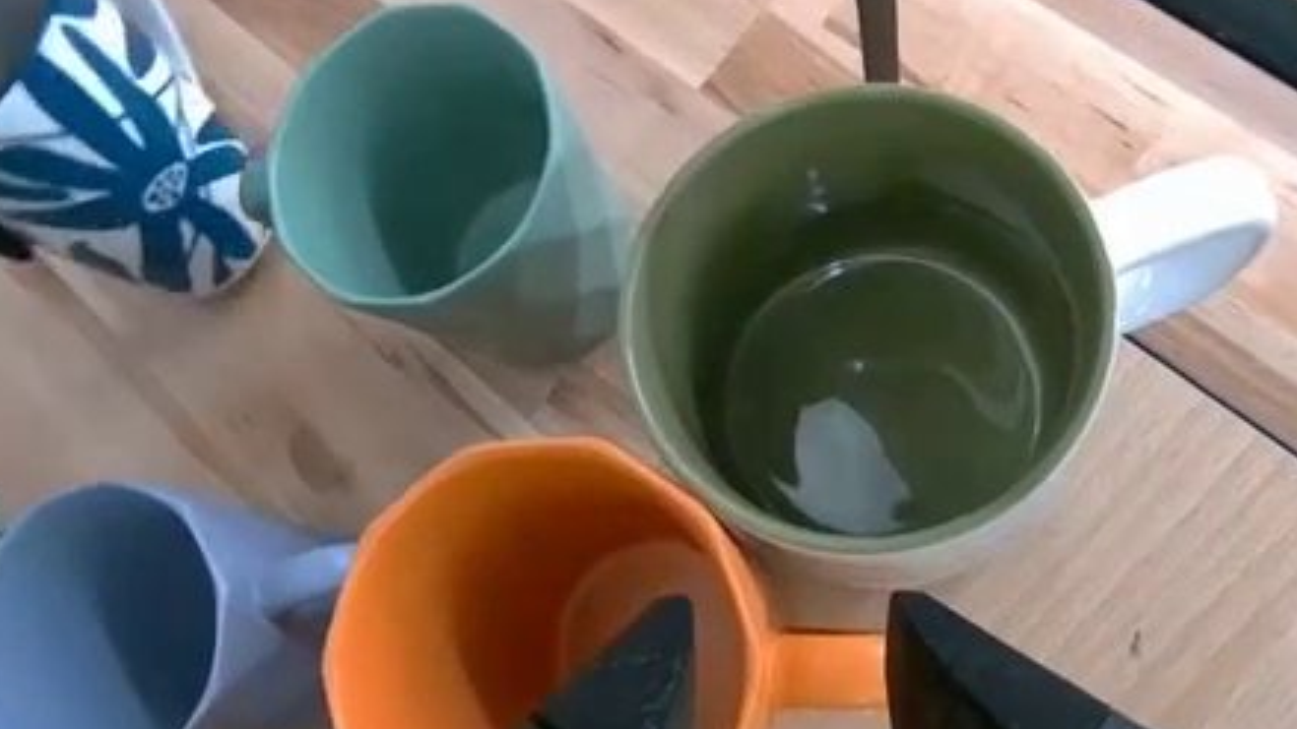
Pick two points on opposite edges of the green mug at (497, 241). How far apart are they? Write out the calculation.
Physical size ≈ 11.7 cm
Endpoints: (316, 61), (596, 340)
Size in the image = √((596 − 316)² + (340 − 61)²) = 395 px
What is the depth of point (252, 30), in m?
0.403
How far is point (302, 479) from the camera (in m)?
0.365
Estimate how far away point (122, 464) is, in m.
0.386
